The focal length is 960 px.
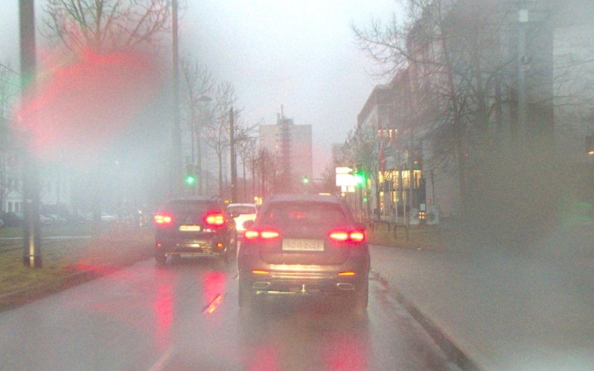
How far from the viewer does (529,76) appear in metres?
31.6

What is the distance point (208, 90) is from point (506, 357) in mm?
45019

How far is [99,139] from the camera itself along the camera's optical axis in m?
26.3

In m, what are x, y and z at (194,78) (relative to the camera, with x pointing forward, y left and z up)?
(52.66, 5.58, 5.59)

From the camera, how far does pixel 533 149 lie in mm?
28051

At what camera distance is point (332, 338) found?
12.6m

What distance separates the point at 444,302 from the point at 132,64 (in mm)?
15616

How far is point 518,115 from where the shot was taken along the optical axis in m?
31.9

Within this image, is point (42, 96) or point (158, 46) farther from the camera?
point (158, 46)

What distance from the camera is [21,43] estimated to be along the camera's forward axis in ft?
61.7

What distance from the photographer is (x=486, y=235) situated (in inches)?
1232

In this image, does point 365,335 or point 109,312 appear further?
point 109,312

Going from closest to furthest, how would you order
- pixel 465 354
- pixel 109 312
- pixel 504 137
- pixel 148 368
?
pixel 148 368
pixel 465 354
pixel 109 312
pixel 504 137

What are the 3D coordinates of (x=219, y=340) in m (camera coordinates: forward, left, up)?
(12.62, 1.02, -1.95)

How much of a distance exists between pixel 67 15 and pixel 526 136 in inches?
532

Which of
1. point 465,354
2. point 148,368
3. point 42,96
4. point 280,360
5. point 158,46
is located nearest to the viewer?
point 148,368

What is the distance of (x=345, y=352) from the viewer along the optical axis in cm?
1253

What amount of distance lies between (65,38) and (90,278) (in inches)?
339

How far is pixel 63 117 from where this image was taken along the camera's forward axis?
6621cm

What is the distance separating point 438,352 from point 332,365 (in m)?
1.39

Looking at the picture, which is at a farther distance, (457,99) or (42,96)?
(457,99)

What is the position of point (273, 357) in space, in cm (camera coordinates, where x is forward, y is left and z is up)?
(1257, 31, -215)

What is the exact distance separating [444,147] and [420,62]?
5.52 metres
